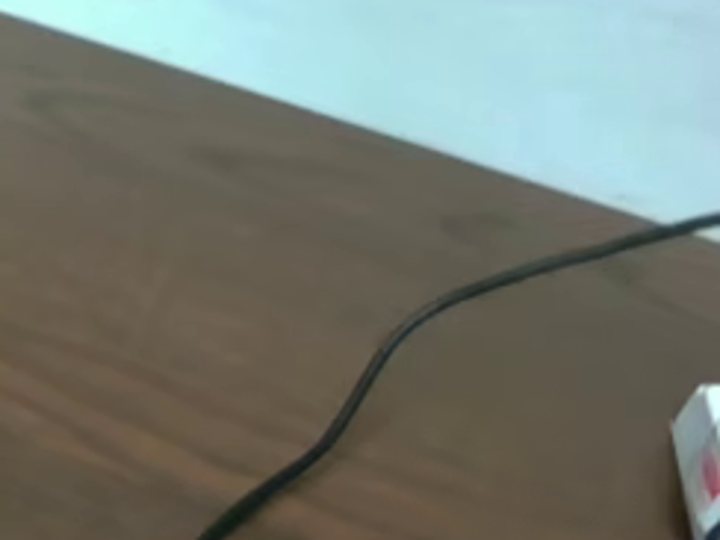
> please estimate depth for point x=624, y=464
1) 11 centimetres
2) 79 centimetres
3) 21 centimetres
4) 41 centimetres
4) 41 centimetres
> How far off is point x=154, y=19 from whoever took this picture?
1) 117 centimetres
2) 60 centimetres
3) 229 centimetres
2) 60 centimetres
> What's the depth to point x=514, y=308?
1) 49 centimetres
2) 75 centimetres
1) 49 centimetres
> Find the distance between point x=565, y=157 and the camera.
1) 35 centimetres
2) 107 centimetres
3) 61 centimetres
3) 61 centimetres
> Seen from the camera, which is farther off, point x=450, y=311 or point x=715, y=146?
1) point x=450, y=311
2) point x=715, y=146
2) point x=715, y=146
> How far back from the lens is point x=343, y=408?
1) 20 centimetres
2) 72 centimetres
3) 38 centimetres
3) 38 centimetres
